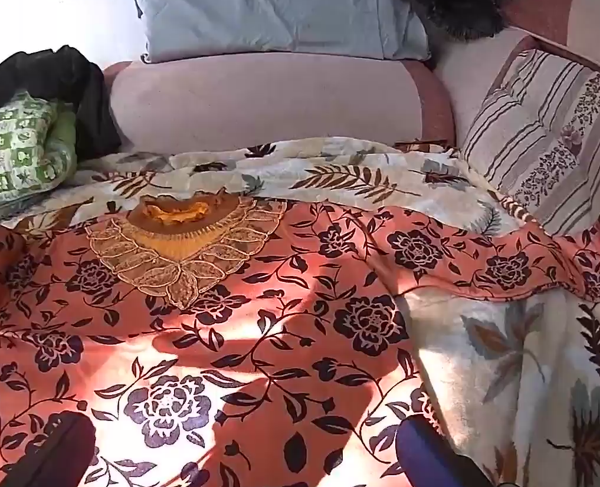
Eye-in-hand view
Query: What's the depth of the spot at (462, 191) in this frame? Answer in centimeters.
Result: The camera is 60.1 cm from the spot at (462, 191).
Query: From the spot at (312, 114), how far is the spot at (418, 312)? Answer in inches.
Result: 17.6 in or so.
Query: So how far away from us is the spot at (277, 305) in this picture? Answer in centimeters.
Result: Close to 36.1 cm.
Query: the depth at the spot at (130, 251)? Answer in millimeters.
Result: 436 mm.
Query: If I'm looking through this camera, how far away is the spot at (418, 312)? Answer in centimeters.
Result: The spot at (418, 312) sits about 37.5 cm away.
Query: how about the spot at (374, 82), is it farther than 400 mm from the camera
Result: Yep.
